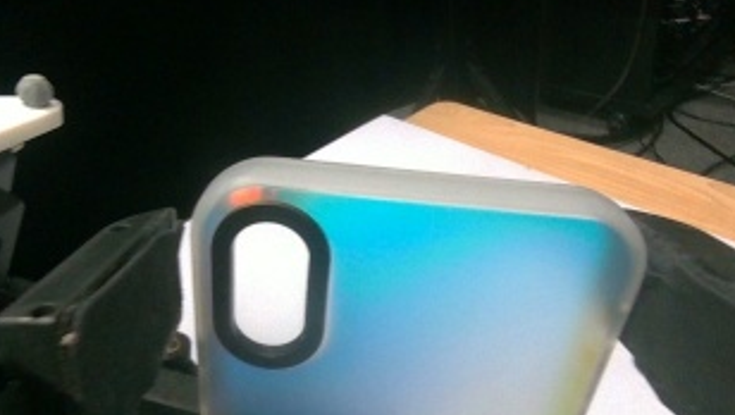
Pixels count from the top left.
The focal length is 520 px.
What's the camera's distance to the point at column 464, row 389?
Answer: 0.085 m.
Along the viewing direction, how far away is the point at column 151, row 103?
Answer: About 1.000 m from the camera.
If you measured straight from the point at column 118, row 108 to the point at column 204, row 237 with a ruler, what would you get?
Answer: roughly 0.993 m
What depth does the camera see the point at column 275, row 89 at?
Answer: About 1.235 m.
Depth of the point at column 118, row 108 minus depth of the point at column 204, row 237?
Answer: Depth difference is 0.868 m.
Depth to the point at column 163, row 146, please.
Answer: Its depth is about 1.048 m.
